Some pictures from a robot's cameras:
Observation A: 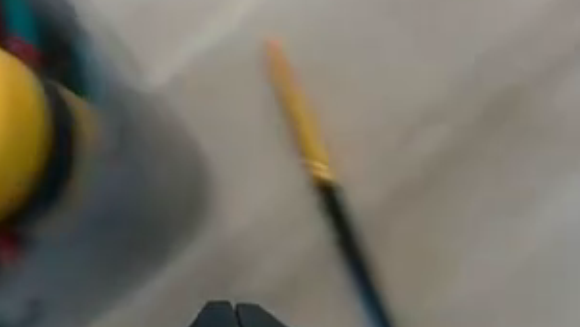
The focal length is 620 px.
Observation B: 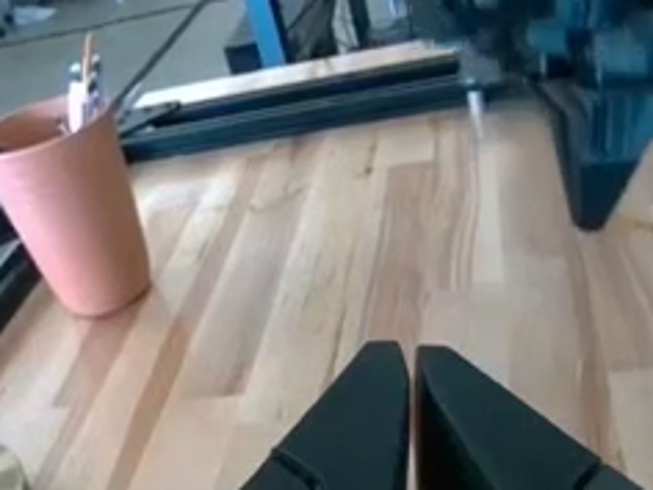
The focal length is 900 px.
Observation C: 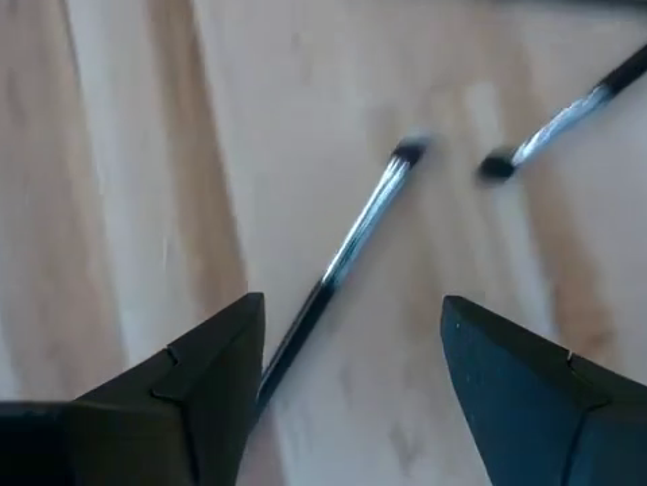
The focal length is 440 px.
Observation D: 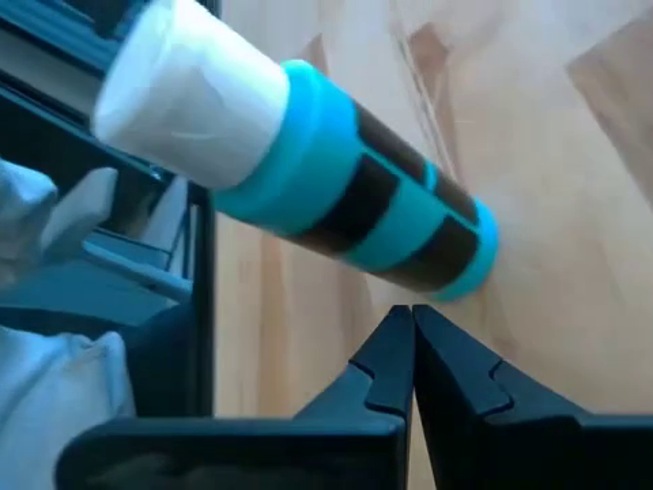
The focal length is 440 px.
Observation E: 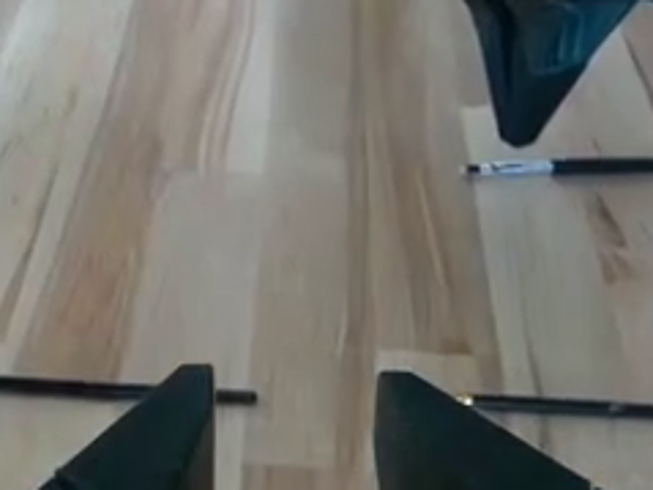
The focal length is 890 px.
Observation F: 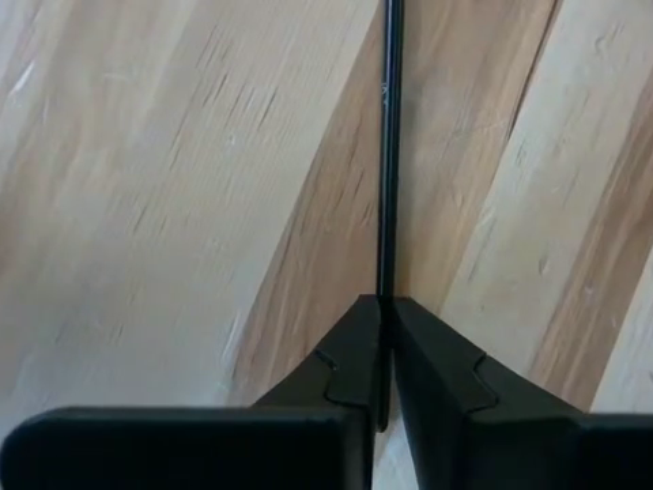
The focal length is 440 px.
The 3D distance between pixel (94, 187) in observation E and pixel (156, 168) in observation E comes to 0.029 meters.
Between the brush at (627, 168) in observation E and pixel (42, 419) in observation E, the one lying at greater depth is the brush at (627, 168) in observation E.
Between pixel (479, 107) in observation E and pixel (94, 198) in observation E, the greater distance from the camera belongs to pixel (479, 107) in observation E.
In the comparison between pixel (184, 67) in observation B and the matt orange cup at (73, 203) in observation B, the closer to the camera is the matt orange cup at (73, 203) in observation B.
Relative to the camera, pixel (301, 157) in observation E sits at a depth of 0.389 meters.
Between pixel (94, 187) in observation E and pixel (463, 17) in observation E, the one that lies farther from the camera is pixel (463, 17) in observation E.
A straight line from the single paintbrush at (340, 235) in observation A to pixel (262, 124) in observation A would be 0.036 meters long.
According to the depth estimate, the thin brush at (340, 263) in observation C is 0.136 meters from the camera.
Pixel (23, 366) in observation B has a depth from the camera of 0.539 meters.
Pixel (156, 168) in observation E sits 0.376 meters from the camera.
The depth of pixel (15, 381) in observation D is 0.539 meters.
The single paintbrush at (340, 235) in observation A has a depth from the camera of 0.160 meters.
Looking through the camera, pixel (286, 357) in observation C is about 0.135 meters away.
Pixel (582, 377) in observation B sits 0.410 meters from the camera.
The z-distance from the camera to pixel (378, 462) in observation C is 0.131 meters.
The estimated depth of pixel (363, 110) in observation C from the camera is 0.139 meters.
